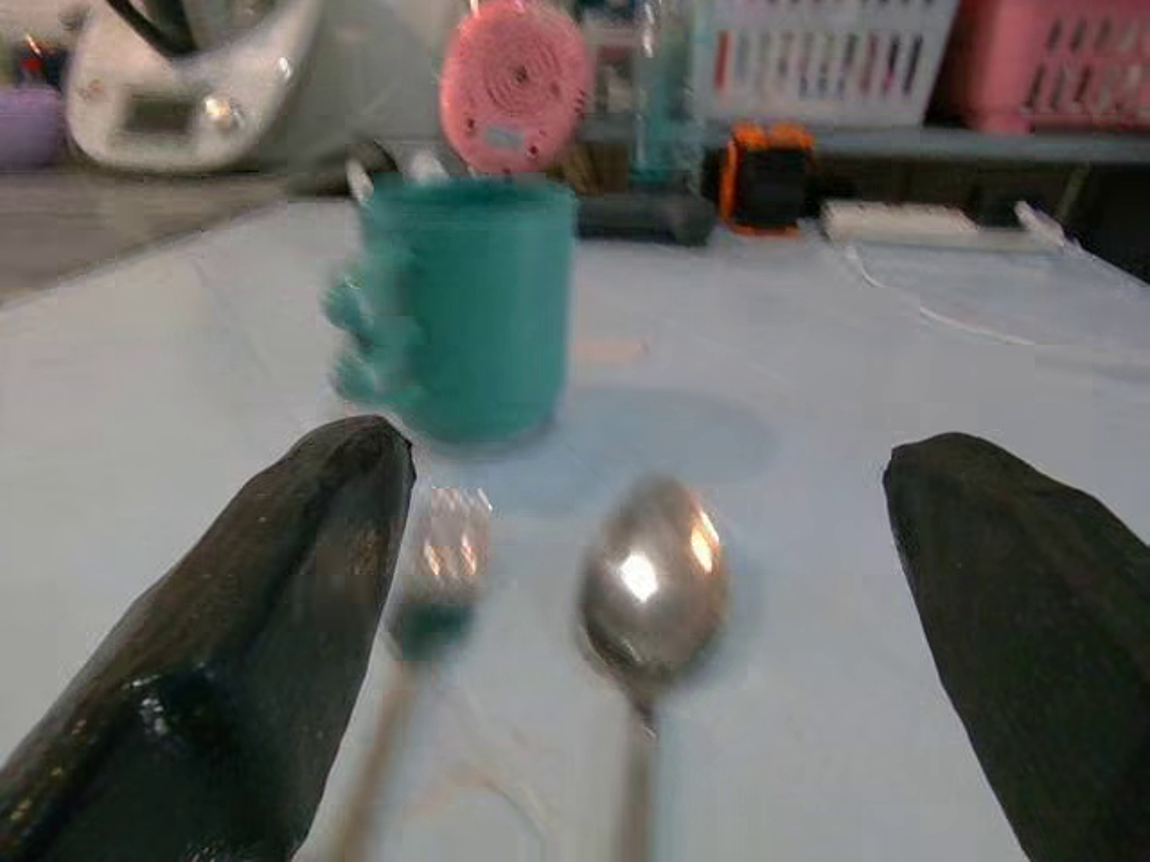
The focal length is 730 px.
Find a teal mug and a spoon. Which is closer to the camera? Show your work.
Teal mug: pixel (450, 306), depth ~ 24.3 cm
Spoon: pixel (653, 602), depth ~ 18.6 cm
Compare the depths: 18.6 < 24.3
Closer to the camera: spoon
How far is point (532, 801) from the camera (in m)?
0.154
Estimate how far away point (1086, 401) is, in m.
0.343
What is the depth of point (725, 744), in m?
0.167
